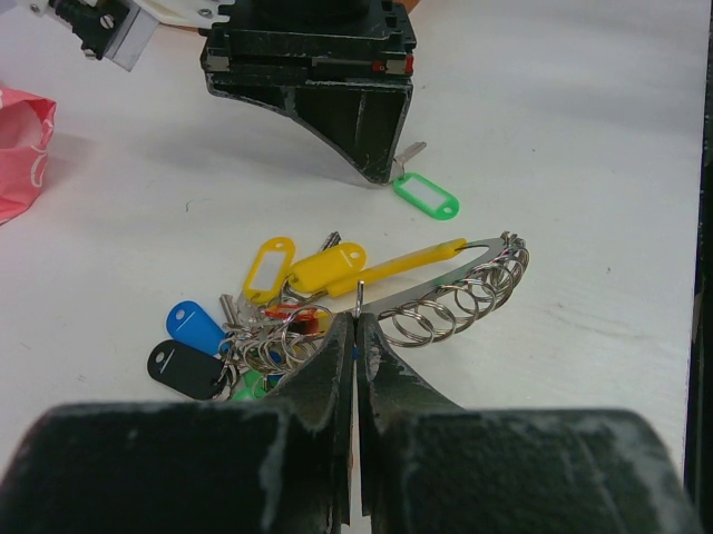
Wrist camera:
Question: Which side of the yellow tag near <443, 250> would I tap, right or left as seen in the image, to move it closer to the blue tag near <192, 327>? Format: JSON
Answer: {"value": "right"}

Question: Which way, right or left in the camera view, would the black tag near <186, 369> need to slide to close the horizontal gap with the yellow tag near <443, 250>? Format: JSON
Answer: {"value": "right"}

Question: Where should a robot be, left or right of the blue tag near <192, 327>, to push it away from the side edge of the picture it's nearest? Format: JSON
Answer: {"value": "left"}

